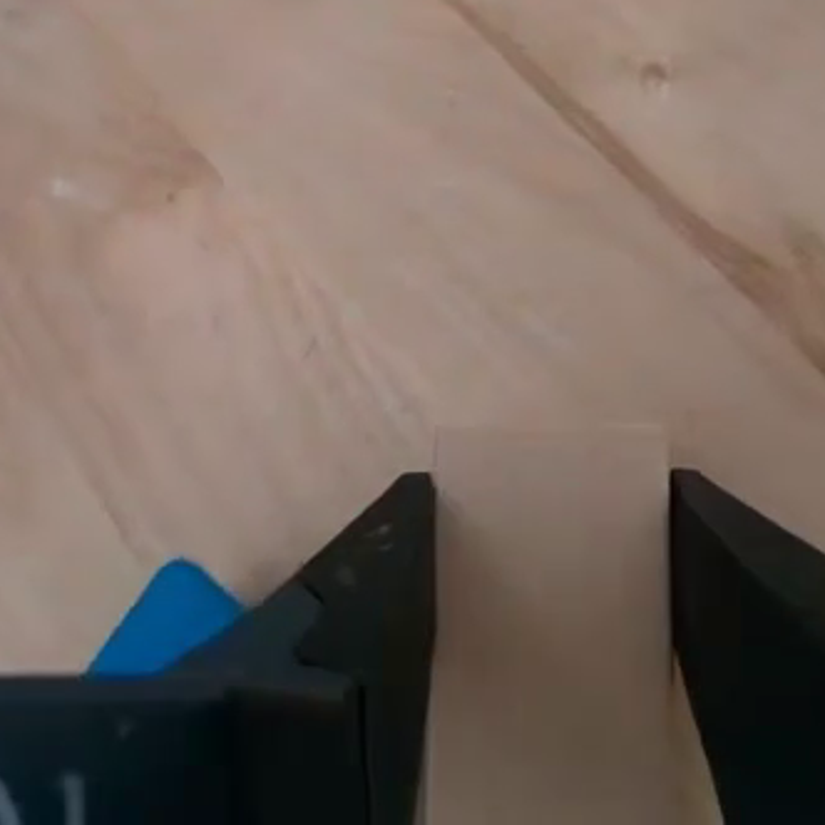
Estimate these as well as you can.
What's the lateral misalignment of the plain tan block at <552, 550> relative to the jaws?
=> 1 mm right
